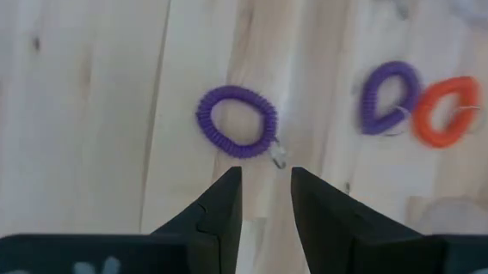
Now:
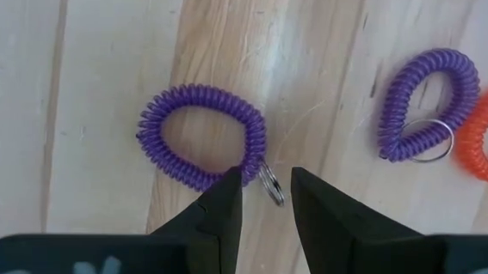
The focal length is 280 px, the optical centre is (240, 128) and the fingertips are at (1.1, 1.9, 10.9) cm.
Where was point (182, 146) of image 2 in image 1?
[224, 125]
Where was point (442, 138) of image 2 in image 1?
[403, 119]
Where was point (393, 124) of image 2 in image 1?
[369, 111]
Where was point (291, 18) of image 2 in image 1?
[297, 49]
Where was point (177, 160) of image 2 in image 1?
[221, 136]
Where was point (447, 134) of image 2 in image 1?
[406, 116]
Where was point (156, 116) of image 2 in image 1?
[207, 106]
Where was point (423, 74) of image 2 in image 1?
[383, 77]
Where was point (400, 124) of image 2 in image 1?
[374, 111]
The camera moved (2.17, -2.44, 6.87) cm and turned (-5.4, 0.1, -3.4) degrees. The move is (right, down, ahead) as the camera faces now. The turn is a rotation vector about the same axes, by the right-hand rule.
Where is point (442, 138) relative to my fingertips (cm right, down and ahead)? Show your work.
Match in image 1: (403, 119)
Lens distortion: small
With the camera's turn undone = (403, 119) rotated by (5.4, -0.1, 3.4) degrees = (404, 102)
Shift in x = 404 - 442 = -38 px
Pixels from centre = 404 - 240 = 164 px
Depth = (focal length * move right - pixels from centre * move ahead) / shift = (280 * 2.17 - 164 * 6.87) / (-38) = (607.6 - 1126.68) / (-38) = -519.08 / (-38) = 13.7 cm
Right of the camera = (x - centre x) * depth / focal length = (442 - 240) * 13.7 / 280 = 9.9 cm
Down from the camera = (y - centre y) * depth / focal length = (138 - 128) * 13.7 / 280 = 0.5 cm
From the fingertips = (right, down, depth) - fingertips = (9.9, 0.5, 13.7) - (1.1, 1.9, 10.9) = (8.8, -1.4, 2.8) cm
Would closing now pinch that exact spot? no
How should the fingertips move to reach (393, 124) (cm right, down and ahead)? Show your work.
Match in image 1: (369, 111)
Lens distortion: small
With the camera's turn undone = (369, 111) rotated by (5.4, -0.1, 3.4) degrees = (371, 92)
Shift in y = 92 - 124 = -32 px
Pixels from centre = 92 - 128 = -36 px
Depth = (focal length * move down - pixels from centre * move ahead) / shift = (280 * (-2.44) - (-36) * 6.87) / (-32) = (-683.2 - (-247.32)) / (-32) = -435.88 / (-32) = 13.6 cm
Right of the camera = (x - centre x) * depth / focal length = (393 - 240) * 13.6 / 280 = 7.4 cm
Down from the camera = (y - centre y) * depth / focal length = (124 - 128) * 13.6 / 280 = -0.2 cm
From the fingertips = (right, down, depth) - fingertips = (7.4, -0.2, 13.6) - (1.1, 1.9, 10.9) = (6.3, -2.1, 2.7) cm
Would closing now pinch that exact spot? no
